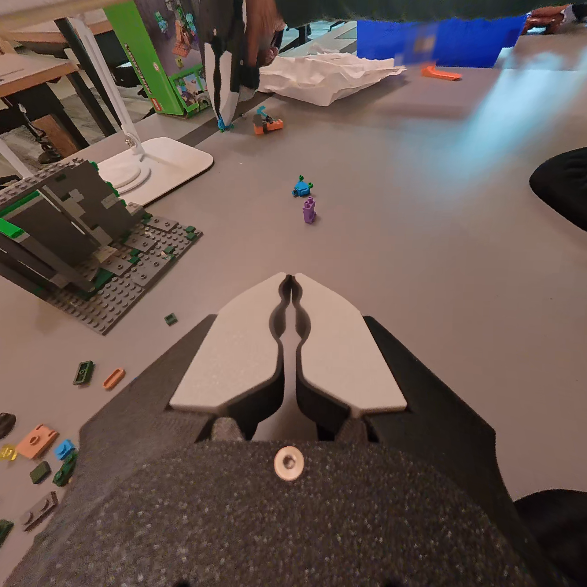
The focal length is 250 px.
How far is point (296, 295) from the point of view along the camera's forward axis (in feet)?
0.376

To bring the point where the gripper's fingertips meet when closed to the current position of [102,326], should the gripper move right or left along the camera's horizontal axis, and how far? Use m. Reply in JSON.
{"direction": "left", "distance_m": 0.152}

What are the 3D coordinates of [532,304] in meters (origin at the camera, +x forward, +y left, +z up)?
(0.175, -0.170, -0.008)

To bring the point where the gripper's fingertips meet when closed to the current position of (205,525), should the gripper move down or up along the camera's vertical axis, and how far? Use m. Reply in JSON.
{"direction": "down", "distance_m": 0.048}

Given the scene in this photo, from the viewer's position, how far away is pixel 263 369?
0.073 meters

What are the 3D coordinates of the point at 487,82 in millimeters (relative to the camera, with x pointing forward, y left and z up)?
(405, -318, 347)

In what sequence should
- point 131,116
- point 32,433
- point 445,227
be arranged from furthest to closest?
1. point 131,116
2. point 445,227
3. point 32,433

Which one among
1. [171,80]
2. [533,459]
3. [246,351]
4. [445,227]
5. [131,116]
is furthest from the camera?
[131,116]

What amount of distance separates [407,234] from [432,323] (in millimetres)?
92

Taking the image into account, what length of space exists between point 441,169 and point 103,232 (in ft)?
1.211

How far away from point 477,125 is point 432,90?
14.0 centimetres

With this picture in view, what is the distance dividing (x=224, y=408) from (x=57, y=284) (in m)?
0.252

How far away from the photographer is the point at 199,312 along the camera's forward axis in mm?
201

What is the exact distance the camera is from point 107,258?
24.2cm

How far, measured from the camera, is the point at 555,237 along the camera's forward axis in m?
0.207

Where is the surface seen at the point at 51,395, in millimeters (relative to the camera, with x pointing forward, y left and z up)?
(174, 171, -72)

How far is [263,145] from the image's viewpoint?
1.178 ft

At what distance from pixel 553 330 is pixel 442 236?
10.3 centimetres

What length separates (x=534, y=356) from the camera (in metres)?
0.155

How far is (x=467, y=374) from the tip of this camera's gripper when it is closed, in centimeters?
12.5

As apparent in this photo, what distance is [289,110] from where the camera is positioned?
0.425 m

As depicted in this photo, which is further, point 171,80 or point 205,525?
point 171,80

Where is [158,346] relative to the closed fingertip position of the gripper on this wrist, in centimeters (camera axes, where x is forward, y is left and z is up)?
(4.4, 10.1, -4.9)

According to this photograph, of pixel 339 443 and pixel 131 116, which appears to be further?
pixel 131 116

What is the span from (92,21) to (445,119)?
1823 millimetres

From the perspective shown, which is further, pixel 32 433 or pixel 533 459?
pixel 32 433

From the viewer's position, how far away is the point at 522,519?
0.349 feet
